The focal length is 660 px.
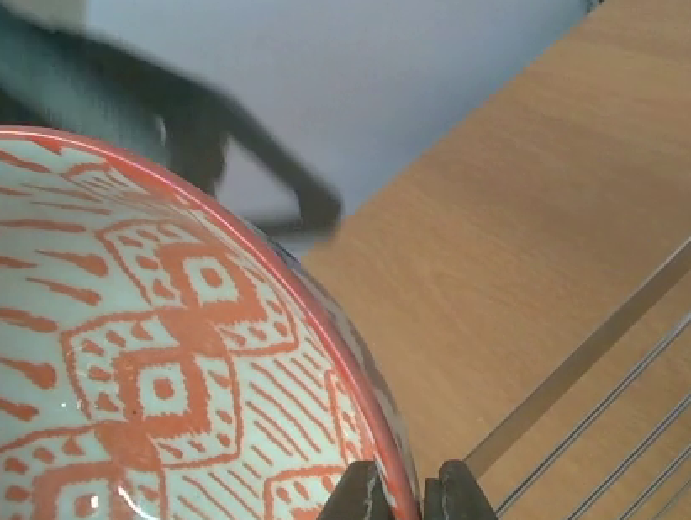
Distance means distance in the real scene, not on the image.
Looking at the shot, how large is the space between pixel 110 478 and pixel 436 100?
560 mm

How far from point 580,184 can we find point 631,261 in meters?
0.090

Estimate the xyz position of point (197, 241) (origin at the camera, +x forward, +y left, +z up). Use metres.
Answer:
(0.115, 0.025, 0.003)

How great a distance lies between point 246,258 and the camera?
11.2 centimetres

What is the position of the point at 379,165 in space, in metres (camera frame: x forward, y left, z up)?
(0.648, -0.034, 0.092)

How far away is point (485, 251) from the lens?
0.469 m

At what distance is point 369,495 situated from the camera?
79 millimetres

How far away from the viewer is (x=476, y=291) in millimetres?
446

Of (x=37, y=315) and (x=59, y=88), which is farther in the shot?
(x=59, y=88)

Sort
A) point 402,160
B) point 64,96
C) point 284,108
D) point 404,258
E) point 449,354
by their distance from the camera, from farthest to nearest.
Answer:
point 402,160 > point 284,108 > point 404,258 > point 449,354 > point 64,96

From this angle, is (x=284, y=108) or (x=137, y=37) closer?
(x=137, y=37)

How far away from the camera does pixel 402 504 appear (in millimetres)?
80

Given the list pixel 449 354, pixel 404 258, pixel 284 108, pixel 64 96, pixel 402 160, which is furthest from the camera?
pixel 402 160

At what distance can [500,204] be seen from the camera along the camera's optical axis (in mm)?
496

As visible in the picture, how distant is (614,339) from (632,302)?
24 millimetres

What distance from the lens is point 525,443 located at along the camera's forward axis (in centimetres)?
35.0

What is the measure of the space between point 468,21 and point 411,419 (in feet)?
1.321

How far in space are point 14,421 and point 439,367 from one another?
12.15 inches

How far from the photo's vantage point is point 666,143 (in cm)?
44.5

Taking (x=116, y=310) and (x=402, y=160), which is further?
(x=402, y=160)

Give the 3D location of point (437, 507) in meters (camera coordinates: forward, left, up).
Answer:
(0.076, -0.011, -0.029)

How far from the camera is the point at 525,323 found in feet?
1.329

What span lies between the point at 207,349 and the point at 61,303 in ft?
0.095
